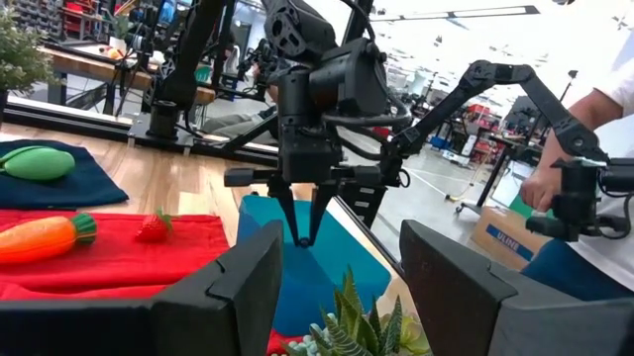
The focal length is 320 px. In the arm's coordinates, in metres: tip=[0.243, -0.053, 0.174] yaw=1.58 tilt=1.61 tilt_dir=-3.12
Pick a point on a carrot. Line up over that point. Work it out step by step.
Carrot: pixel (41, 238)
Where the gripper would land: below the picture
Offset right in the picture ~ -0.237 m
Offset up in the picture ~ 0.172 m
Picture right, in the arm's axes = (cos(yaw), sin(yaw)) = (cos(1.58), sin(1.58)) = (-0.009, 1.000)
Picture up, in the arm's axes = (-sin(yaw), cos(yaw)) = (-1.000, -0.009)
Move = offset right * picture right + offset up * picture up = -0.237 * (-0.009, 1.000) + 0.172 * (-1.000, -0.009) = (-0.170, -0.239) m
Target = tip + move = (0.243, -0.053) + (-0.170, -0.239) = (0.073, -0.292) m
Distance to move = sqrt((-0.170)**2 + (-0.239)**2) = 0.293 m
Lined up already (within 0.02 m)? 0.293 >= 0.02, so no
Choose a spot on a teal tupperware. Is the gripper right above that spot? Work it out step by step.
Teal tupperware: pixel (315, 265)
Where the gripper would land: below the picture
Offset right in the picture ~ 0.041 m
Offset up in the picture ~ 0.298 m
Picture right, in the arm's axes = (cos(yaw), sin(yaw)) = (cos(1.58), sin(1.58)) = (-0.009, 1.000)
Picture up, in the arm's axes = (-sin(yaw), cos(yaw)) = (-1.000, -0.009)
Move = offset right * picture right + offset up * picture up = 0.041 * (-0.009, 1.000) + 0.298 * (-1.000, -0.009) = (-0.298, 0.038) m
Target = tip + move = (0.243, -0.053) + (-0.298, 0.038) = (-0.055, -0.015) m
Distance to move = sqrt((-0.298)**2 + 0.038**2) = 0.300 m
Lined up (within 0.02 m)? 0.300 >= 0.02, so no
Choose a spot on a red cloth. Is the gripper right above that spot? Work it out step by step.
Red cloth: pixel (120, 267)
Where the gripper would land: below the picture
Offset right in the picture ~ -0.168 m
Offset up in the picture ~ 0.186 m
Picture right, in the arm's axes = (cos(yaw), sin(yaw)) = (cos(1.58), sin(1.58)) = (-0.009, 1.000)
Picture up, in the arm's axes = (-sin(yaw), cos(yaw)) = (-1.000, -0.009)
Move = offset right * picture right + offset up * picture up = -0.168 * (-0.009, 1.000) + 0.186 * (-1.000, -0.009) = (-0.184, -0.170) m
Target = tip + move = (0.243, -0.053) + (-0.184, -0.170) = (0.059, -0.223) m
Distance to move = sqrt((-0.184)**2 + (-0.170)**2) = 0.251 m
Lined up (within 0.02 m)? 0.251 >= 0.02, so no
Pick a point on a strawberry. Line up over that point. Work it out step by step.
Strawberry: pixel (155, 230)
Where the gripper would land: below the picture
Offset right in the picture ~ -0.167 m
Offset up in the picture ~ 0.254 m
Picture right, in the arm's axes = (cos(yaw), sin(yaw)) = (cos(1.58), sin(1.58)) = (-0.009, 1.000)
Picture up, in the arm's axes = (-sin(yaw), cos(yaw)) = (-1.000, -0.009)
Move = offset right * picture right + offset up * picture up = -0.167 * (-0.009, 1.000) + 0.254 * (-1.000, -0.009) = (-0.252, -0.169) m
Target = tip + move = (0.243, -0.053) + (-0.252, -0.169) = (-0.009, -0.222) m
Distance to move = sqrt((-0.252)**2 + (-0.169)**2) = 0.303 m
Lined up already (within 0.02 m)? 0.303 >= 0.02, so no
